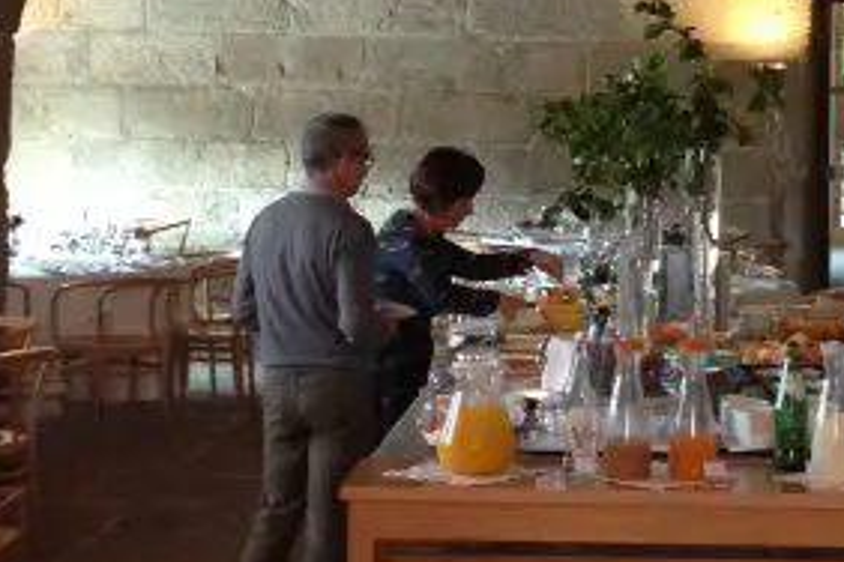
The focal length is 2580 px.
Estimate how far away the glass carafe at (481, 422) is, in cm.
446.1
